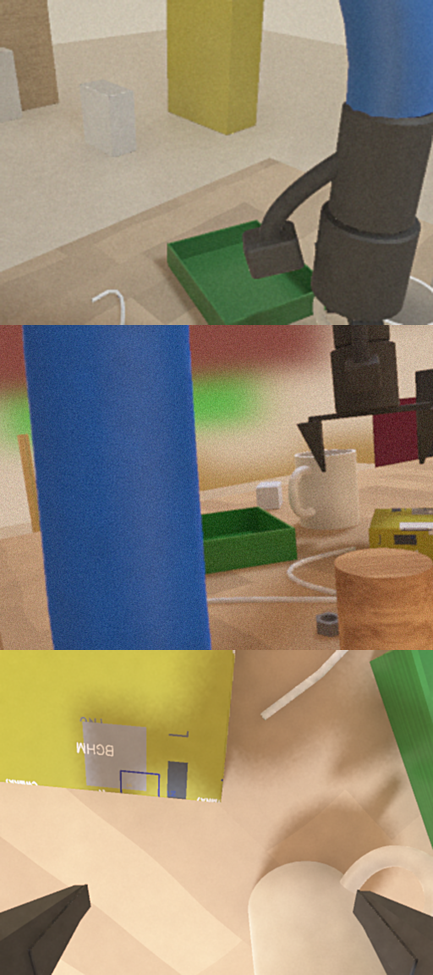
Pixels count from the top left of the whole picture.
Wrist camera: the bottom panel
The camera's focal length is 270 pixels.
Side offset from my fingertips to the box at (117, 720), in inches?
left 1.7
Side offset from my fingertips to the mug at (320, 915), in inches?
right 1.7
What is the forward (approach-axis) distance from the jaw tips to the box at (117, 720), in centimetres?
3.9
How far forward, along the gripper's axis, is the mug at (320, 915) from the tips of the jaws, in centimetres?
2.0
